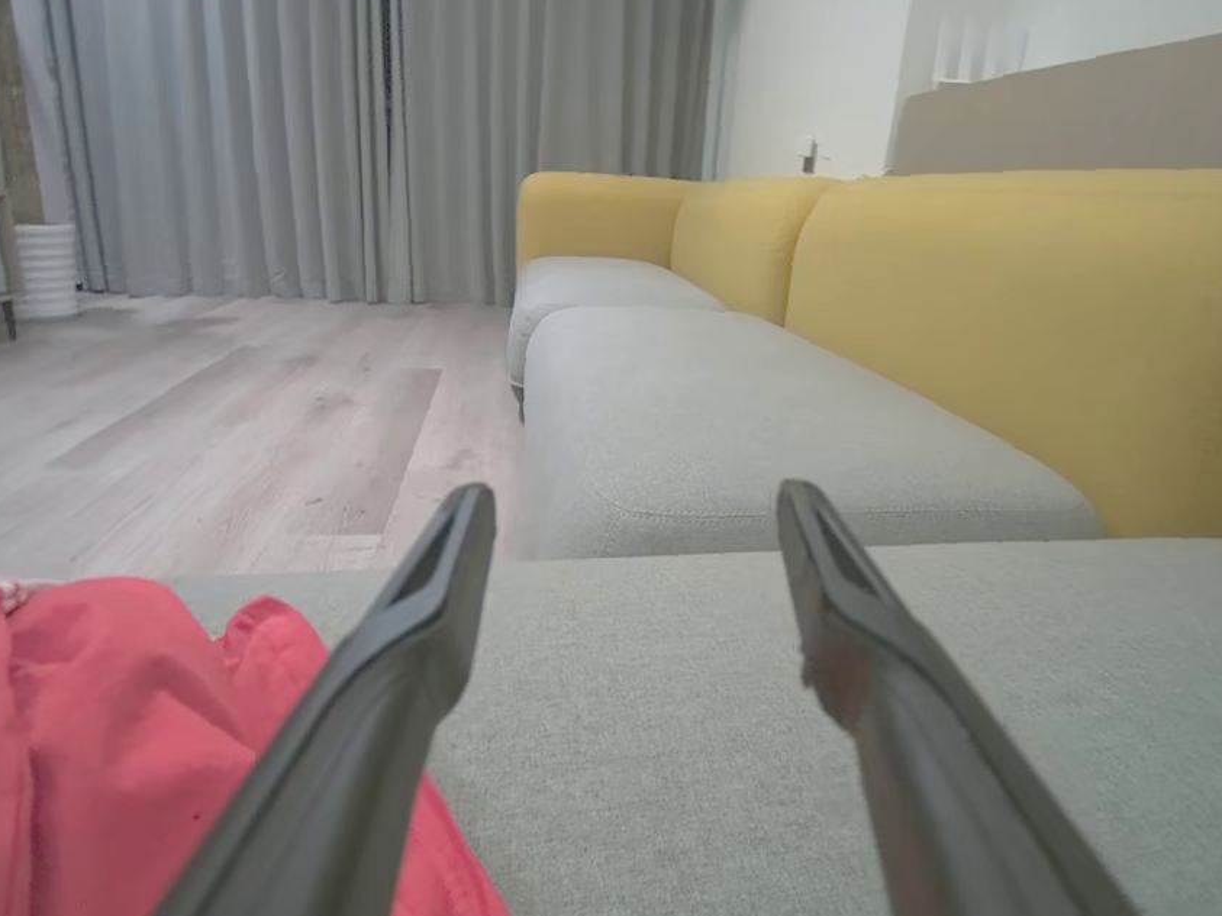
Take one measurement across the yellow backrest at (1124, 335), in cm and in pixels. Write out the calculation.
True size ≈ 40.8 cm
Endpoints: (1105, 520), (1142, 171)
Apparent size = sqrt((1142 - 1105)^2 + (520 - 171)^2) = 351 px
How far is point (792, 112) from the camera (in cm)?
244.6
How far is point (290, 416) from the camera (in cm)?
179.7
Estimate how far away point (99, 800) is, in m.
0.180
